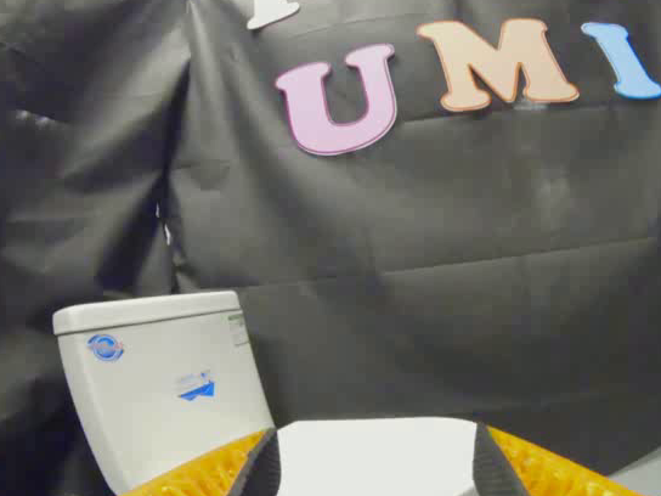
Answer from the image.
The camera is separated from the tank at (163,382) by 54.9 centimeters.
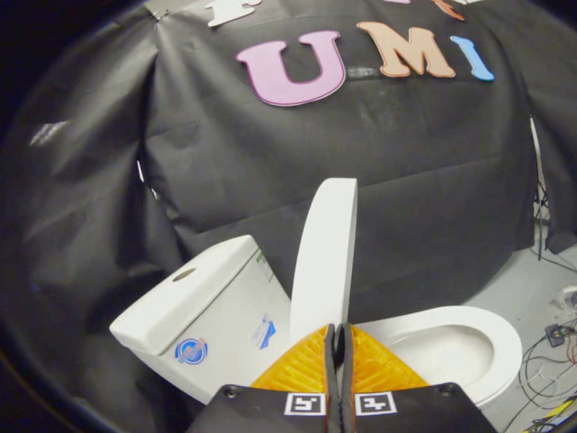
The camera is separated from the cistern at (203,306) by 27.6 centimeters.
